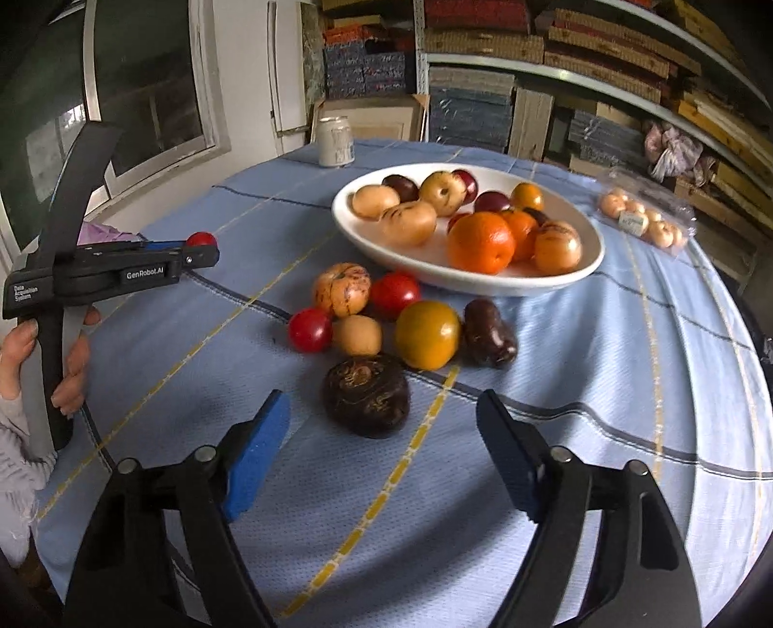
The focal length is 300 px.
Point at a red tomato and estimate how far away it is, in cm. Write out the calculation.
Position in the image: (309, 328)
Edge pixels: (310, 307), (310, 352)
Span in pixels = 352 - 307 = 45 px
True span: about 2.6 cm
Depth = focal length * true span / span in pixels = 300 * 2.6 / 45 = 17.3 cm
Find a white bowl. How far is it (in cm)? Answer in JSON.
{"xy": [430, 253], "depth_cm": 23.3}
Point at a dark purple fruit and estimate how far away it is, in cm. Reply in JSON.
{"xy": [401, 184], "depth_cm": 27.6}
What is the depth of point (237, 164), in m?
1.19
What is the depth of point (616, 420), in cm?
12.8
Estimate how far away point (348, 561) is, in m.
0.09
